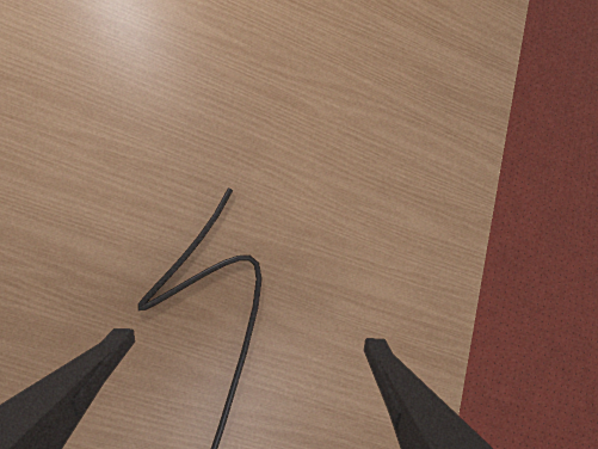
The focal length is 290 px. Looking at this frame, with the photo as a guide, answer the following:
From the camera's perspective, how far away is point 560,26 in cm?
171.2

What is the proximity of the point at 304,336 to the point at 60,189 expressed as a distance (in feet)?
0.680

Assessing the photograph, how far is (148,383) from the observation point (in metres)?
0.184

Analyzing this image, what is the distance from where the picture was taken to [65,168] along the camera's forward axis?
0.202m

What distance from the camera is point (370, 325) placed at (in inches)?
9.14

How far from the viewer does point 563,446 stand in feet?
3.852

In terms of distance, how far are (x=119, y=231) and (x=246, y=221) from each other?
0.091m

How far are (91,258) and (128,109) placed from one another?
0.117 meters

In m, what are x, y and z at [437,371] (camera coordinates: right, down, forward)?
(0.112, 0.122, 0.237)

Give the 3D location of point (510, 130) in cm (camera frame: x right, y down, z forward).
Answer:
(98.8, -42.9, 146.7)

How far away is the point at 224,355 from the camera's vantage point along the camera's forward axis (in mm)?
200

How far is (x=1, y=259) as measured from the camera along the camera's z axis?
0.179 meters

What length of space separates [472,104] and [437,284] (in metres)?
0.186

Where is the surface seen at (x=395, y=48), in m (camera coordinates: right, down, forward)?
(0.092, -0.168, 0.300)

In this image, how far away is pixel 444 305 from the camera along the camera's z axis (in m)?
0.252

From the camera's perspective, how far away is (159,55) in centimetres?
23.9
